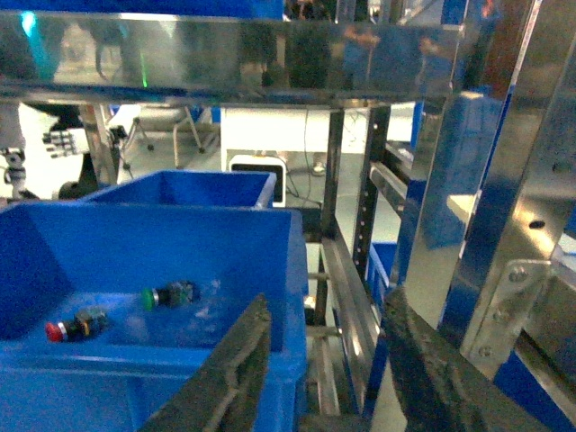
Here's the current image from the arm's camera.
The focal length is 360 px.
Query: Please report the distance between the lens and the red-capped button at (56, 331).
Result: Approx. 19.7 inches.
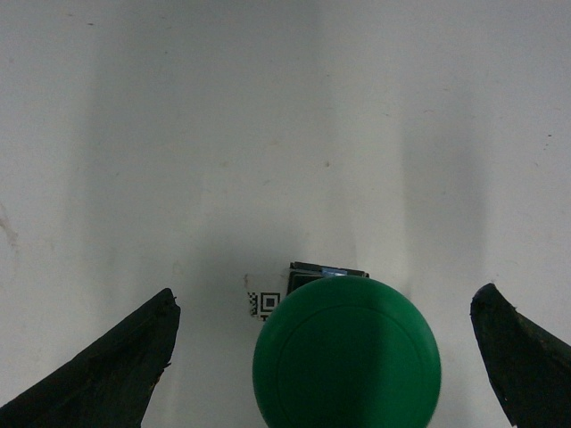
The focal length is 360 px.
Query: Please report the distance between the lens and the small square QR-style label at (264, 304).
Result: Approx. 5.5 inches.
